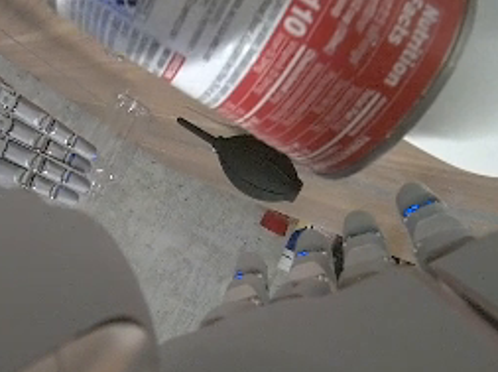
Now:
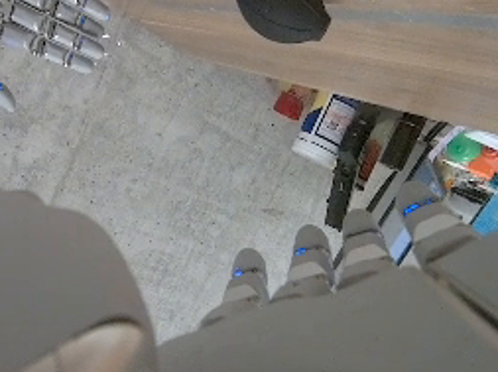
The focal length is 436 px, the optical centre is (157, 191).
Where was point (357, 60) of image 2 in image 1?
[330, 207]
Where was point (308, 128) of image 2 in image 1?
[291, 247]
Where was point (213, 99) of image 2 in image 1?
[201, 213]
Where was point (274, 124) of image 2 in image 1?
[260, 239]
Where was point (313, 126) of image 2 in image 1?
[296, 247]
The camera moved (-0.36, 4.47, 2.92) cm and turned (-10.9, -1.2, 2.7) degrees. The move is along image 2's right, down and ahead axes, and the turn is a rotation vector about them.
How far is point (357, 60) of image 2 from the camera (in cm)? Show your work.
Same point in image 1: (330, 207)
Lens distortion: small, but non-square pixels can throw off triangulation
Estimated depth ≈ 50.5 cm
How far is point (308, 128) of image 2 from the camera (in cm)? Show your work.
Same point in image 1: (291, 247)
Lens distortion: small, but non-square pixels can throw off triangulation
Estimated depth ≈ 106.4 cm
